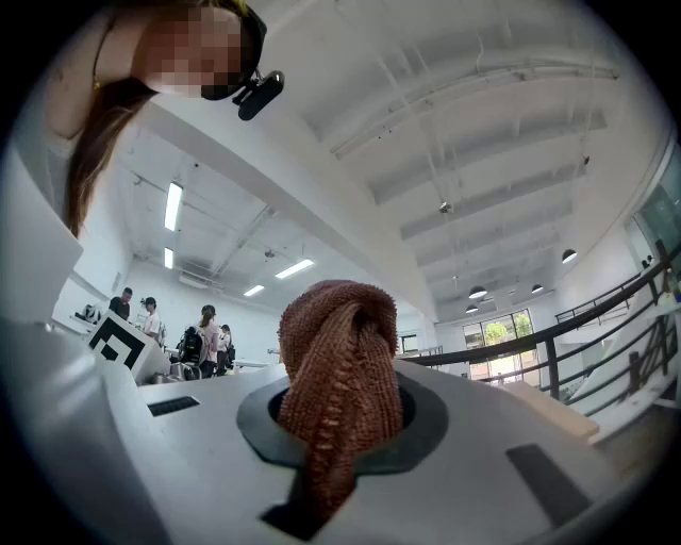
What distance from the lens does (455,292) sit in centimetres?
651.3

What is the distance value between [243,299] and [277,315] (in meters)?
1.937

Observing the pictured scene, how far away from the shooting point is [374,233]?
2.435 metres

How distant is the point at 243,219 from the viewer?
10.367ft

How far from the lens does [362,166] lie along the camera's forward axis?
2431 millimetres

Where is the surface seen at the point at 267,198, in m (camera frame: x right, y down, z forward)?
(-0.631, -0.618, 1.187)

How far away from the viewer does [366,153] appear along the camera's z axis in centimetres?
221.8

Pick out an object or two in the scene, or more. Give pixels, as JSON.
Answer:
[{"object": "brown cloth", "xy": [337, 373]}]

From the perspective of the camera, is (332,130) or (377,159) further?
(377,159)

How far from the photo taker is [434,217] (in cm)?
354.4

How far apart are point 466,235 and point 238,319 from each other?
28.936ft

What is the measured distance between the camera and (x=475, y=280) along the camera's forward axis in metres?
5.809

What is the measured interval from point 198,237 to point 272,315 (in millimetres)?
4953

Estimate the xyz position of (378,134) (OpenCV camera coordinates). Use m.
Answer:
(0.461, -1.883, 1.763)

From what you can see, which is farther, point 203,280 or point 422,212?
point 203,280

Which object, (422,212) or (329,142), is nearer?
(329,142)

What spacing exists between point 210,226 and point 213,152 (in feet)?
11.187

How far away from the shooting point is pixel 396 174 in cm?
255.8
